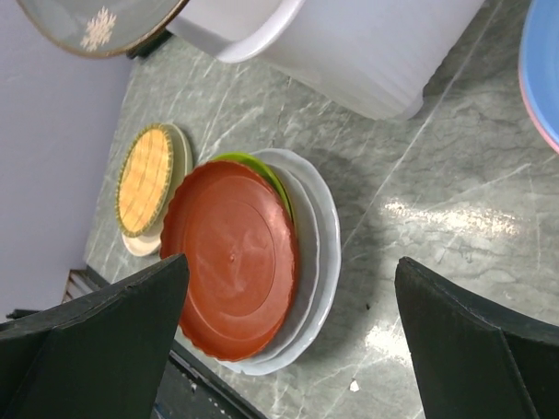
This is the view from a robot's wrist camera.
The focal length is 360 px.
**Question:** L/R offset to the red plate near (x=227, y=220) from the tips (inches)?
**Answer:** left: 2.5 in

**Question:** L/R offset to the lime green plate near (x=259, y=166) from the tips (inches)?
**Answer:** left: 1.3 in

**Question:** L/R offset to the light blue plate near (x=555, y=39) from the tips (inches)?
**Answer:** right: 6.3 in

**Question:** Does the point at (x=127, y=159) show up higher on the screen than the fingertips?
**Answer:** yes

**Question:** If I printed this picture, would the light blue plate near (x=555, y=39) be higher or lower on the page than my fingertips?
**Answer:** higher

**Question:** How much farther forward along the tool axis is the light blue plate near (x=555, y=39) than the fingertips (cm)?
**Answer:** ~14.5 cm

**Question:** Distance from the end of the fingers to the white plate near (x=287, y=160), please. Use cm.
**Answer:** ~19.2 cm

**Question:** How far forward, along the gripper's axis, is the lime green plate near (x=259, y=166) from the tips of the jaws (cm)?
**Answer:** ~15.3 cm

